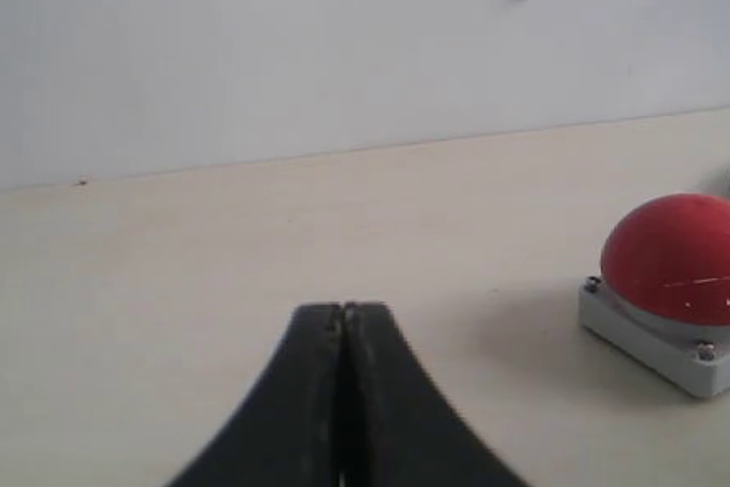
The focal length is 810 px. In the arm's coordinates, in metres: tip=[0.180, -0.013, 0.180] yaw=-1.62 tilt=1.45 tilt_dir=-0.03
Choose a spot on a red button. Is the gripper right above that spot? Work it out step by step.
Red button: pixel (689, 257)
Spot straight below the gripper: below the image
Offset right in the image ≈ 0.150 m
Offset up in the image ≈ 0.242 m
Image right, in the arm's axes = (cos(yaw), sin(yaw)) = (cos(-1.62), sin(-1.62)) = (-0.049, -0.999)
Image up, in the arm's axes = (-sin(yaw), cos(yaw)) = (0.999, -0.049)
Move = offset right * image right + offset up * image up = 0.150 * (-0.049, -0.999) + 0.242 * (0.999, -0.049) = (0.234, -0.162) m
New position = tip + move = (0.180, -0.013) + (0.234, -0.162) = (0.414, -0.175) m
Distance to move = sqrt(0.234^2 + (-0.162)^2) = 0.285 m
Lined up (within 0.02 m)? 0.285 >= 0.02, so no
